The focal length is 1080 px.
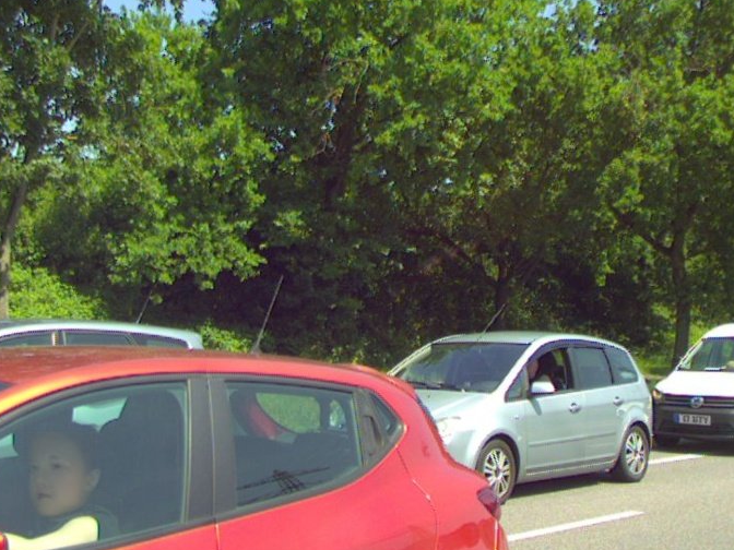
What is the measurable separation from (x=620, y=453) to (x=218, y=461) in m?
8.59

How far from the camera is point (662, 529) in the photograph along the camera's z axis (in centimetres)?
888

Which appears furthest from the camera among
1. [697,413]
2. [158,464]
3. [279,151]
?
[279,151]

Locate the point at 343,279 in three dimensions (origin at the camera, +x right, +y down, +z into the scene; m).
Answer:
(-0.68, 0.13, 28.14)

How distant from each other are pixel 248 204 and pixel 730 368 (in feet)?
43.1

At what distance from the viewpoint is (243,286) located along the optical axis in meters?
29.8

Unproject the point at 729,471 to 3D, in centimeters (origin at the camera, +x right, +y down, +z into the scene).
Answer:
(395, 214, 1290)

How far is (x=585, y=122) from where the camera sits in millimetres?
24787

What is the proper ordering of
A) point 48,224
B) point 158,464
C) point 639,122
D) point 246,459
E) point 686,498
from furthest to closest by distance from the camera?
1. point 48,224
2. point 639,122
3. point 686,498
4. point 158,464
5. point 246,459

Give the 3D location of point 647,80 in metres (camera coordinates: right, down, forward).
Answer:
(5.76, -3.95, 24.62)

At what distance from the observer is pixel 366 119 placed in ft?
93.7

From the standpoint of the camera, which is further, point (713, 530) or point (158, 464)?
point (713, 530)

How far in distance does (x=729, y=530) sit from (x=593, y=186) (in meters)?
16.0

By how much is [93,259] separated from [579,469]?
19.0 m

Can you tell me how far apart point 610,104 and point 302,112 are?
6775 mm

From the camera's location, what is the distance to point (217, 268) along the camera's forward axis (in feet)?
95.6

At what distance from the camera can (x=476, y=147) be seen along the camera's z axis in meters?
27.0

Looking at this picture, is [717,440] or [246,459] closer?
[246,459]

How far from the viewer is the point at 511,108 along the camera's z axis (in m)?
26.9

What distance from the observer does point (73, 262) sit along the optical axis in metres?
26.7

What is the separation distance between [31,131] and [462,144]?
15.3m

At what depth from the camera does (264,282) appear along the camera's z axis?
27756 mm

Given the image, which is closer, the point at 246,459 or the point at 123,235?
the point at 246,459
